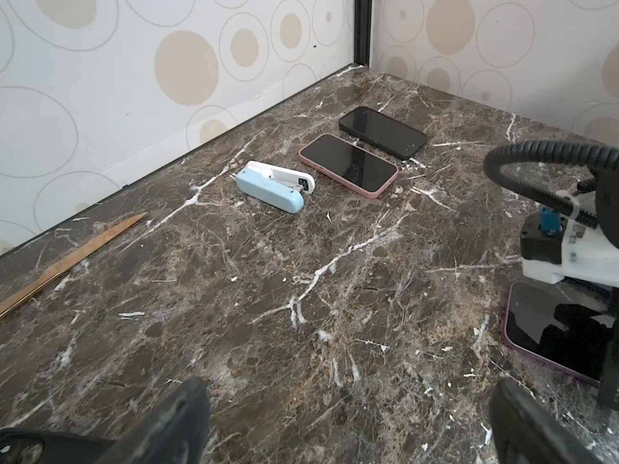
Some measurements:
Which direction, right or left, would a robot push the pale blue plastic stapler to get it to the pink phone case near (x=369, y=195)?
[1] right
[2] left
1
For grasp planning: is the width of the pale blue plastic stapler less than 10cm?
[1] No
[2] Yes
2
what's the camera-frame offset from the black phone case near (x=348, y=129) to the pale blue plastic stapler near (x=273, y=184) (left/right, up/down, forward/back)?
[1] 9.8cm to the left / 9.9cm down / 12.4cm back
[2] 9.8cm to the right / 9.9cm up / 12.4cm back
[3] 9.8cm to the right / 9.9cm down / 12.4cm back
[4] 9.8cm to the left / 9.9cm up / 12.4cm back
1
